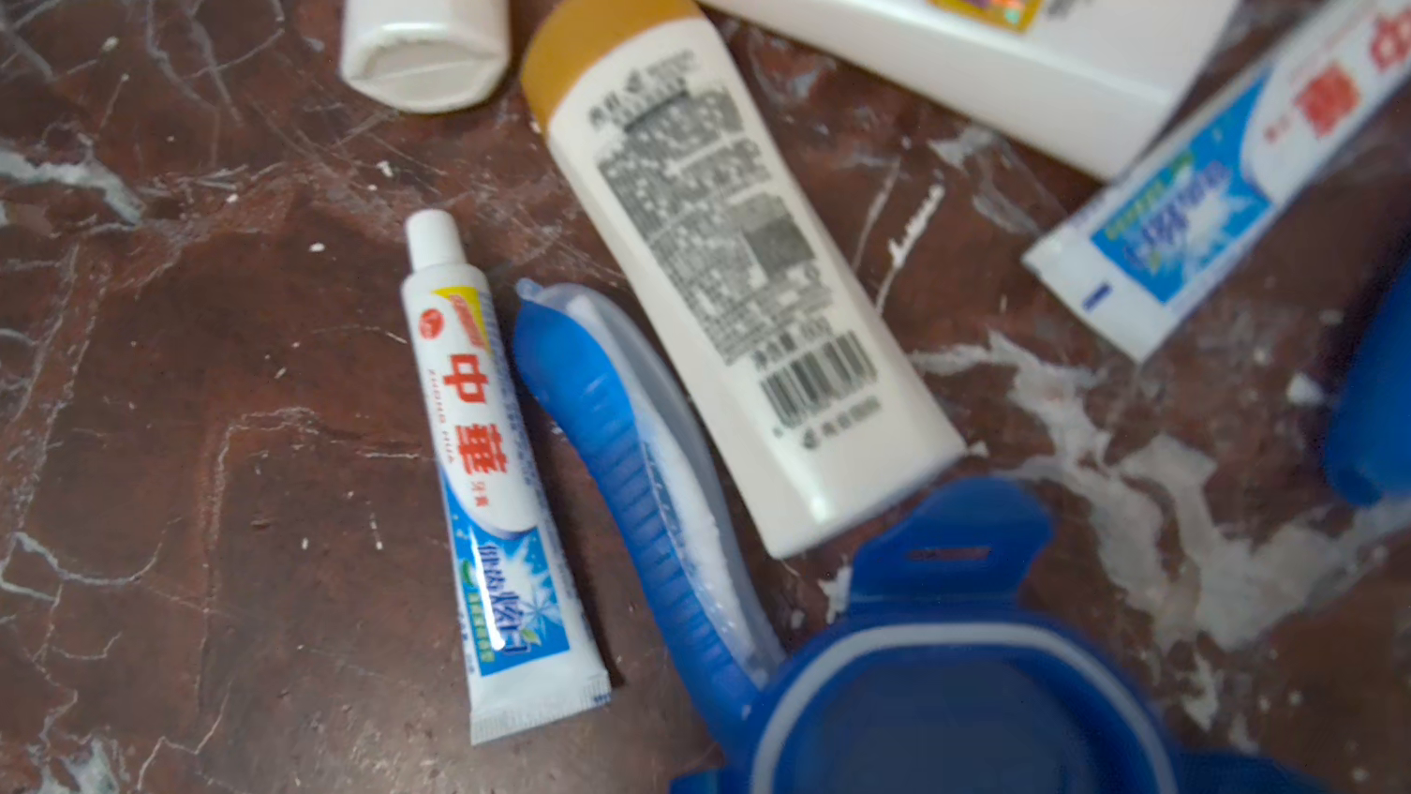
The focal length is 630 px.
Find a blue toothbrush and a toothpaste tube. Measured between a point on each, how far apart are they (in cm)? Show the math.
Blue toothbrush: at (630, 462), depth ≈ 12.8 cm
Toothpaste tube: at (494, 491), depth ≈ 13.0 cm
Gap across the image ≈ 2.8 cm
Depth gap = 13.0 - 12.8 = 0.2 cm
Distance = √(gap across the image² + depth gap²) = √(2.8² + 0.2²) = 2.8 cm
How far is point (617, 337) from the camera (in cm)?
13.2
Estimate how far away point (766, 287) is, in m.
0.116
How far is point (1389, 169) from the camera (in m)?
0.126
